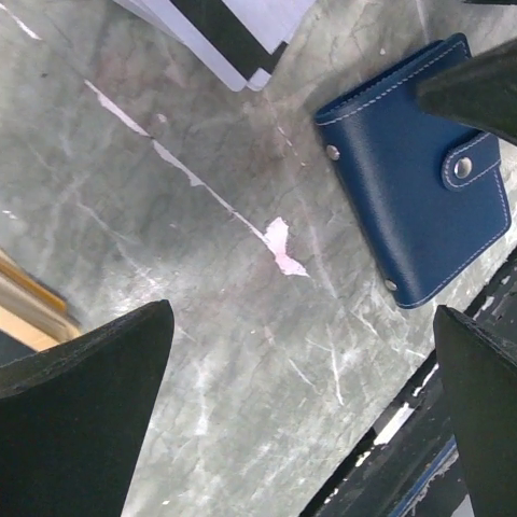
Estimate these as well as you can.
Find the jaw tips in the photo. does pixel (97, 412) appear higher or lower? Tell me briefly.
In the photo, pixel (97, 412) appears lower than the jaw tips.
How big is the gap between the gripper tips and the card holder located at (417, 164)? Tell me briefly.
9.3 cm away.
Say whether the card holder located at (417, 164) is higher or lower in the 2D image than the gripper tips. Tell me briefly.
The card holder located at (417, 164) is higher in the 2D image.
